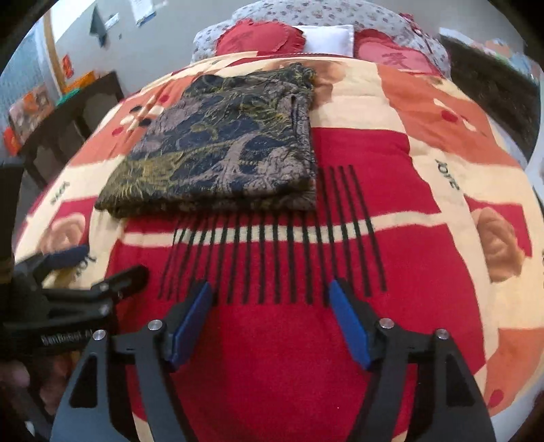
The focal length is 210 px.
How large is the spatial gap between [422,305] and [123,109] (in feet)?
2.04

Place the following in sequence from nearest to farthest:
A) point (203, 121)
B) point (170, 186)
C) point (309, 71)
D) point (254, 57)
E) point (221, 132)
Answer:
point (170, 186) < point (221, 132) < point (203, 121) < point (309, 71) < point (254, 57)

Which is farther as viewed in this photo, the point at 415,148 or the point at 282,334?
the point at 415,148

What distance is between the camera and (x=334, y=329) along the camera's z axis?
95 mm

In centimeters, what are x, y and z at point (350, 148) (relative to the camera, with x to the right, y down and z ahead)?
(7.3, -7.5, 17.8)

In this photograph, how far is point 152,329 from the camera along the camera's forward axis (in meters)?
0.07

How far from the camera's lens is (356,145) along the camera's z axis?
18.1cm

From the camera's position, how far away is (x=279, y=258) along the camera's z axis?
0.399 ft

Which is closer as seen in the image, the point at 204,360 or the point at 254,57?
the point at 204,360

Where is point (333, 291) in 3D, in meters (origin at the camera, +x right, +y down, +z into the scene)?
(0.032, 0.033, 0.103)

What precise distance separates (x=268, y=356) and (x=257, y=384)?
1.7 cm

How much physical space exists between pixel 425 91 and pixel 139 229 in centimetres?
47.6

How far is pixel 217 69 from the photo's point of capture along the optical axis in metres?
0.34

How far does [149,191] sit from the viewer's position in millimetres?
140

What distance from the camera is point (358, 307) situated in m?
0.08

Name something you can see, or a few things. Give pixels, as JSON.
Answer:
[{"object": "white pillow", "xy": [326, 39]}]

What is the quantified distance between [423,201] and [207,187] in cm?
17.0

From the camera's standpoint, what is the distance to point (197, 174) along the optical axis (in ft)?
0.46
